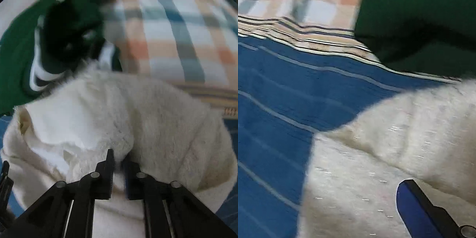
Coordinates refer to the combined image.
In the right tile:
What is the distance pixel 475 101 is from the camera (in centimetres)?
16.0

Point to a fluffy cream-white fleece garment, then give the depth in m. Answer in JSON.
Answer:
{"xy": [442, 161], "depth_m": 0.156}

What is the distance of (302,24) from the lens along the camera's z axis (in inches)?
11.47

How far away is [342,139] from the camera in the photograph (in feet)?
0.647

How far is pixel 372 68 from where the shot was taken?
0.737 feet

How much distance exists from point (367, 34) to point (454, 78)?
0.269 feet

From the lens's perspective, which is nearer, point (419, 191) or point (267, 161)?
point (419, 191)

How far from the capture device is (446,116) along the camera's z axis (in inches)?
6.48

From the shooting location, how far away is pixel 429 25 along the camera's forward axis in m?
0.174

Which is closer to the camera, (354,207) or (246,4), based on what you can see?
(354,207)

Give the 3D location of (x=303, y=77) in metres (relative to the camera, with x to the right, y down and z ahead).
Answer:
(-0.056, -0.045, 0.254)

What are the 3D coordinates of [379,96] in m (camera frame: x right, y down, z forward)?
(0.020, -0.019, 0.211)

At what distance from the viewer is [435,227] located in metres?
0.081

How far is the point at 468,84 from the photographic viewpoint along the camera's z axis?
171mm

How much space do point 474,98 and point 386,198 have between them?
0.309ft

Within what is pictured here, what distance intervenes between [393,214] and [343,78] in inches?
5.37

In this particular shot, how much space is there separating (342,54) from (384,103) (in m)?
0.083
